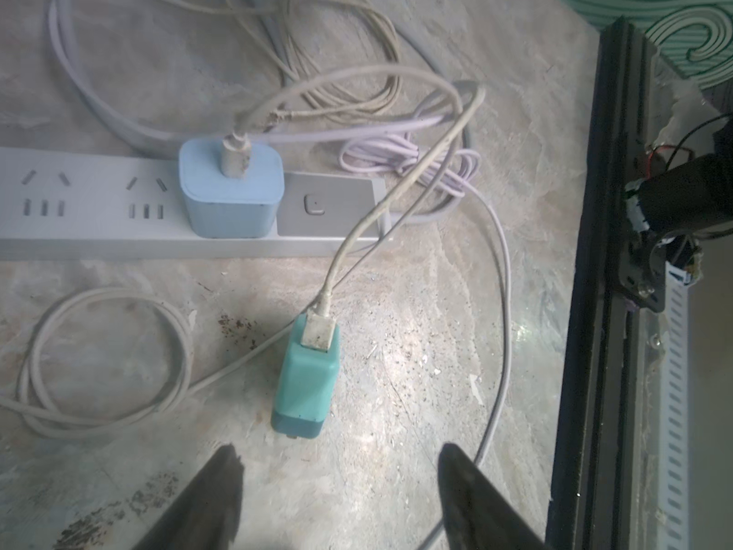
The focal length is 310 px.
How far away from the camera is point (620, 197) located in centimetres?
35.4

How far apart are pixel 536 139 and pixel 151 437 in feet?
1.335

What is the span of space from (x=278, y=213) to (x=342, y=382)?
0.110 meters

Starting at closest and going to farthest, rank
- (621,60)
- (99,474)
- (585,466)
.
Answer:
(99,474)
(585,466)
(621,60)

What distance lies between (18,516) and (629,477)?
408mm

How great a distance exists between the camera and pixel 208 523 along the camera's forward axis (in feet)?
0.219

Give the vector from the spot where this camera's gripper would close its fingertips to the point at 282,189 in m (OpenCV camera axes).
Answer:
(-0.030, -0.089, 0.048)

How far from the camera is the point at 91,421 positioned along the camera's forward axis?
0.146 metres

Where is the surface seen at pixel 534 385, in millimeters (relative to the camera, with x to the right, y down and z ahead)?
(134, 84, 262)

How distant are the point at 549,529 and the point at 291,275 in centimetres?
25.5

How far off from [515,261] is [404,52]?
205mm

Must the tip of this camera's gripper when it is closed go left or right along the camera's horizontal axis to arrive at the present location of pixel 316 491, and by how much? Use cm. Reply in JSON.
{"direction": "left", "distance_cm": 2.2}

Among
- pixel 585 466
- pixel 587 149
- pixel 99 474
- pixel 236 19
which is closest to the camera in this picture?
pixel 99 474

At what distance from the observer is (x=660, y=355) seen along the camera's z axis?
325 millimetres

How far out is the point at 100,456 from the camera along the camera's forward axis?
14.5 cm

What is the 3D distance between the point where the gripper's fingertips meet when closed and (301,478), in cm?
11.1

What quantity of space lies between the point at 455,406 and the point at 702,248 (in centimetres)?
33.8

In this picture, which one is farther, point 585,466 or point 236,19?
point 585,466

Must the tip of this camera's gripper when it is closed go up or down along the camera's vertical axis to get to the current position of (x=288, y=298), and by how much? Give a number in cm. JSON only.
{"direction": "up", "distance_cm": 3.8}

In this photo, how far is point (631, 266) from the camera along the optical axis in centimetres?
32.7

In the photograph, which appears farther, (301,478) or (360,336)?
(360,336)

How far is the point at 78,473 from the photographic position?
5.51 inches

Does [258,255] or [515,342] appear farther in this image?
[515,342]

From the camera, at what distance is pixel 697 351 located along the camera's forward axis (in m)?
0.352

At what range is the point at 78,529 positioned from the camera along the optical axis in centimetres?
13.6

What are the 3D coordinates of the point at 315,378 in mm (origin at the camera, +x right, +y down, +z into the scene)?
(-24, 45, 140)

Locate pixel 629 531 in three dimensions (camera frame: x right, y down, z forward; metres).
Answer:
(0.204, 0.188, 0.258)
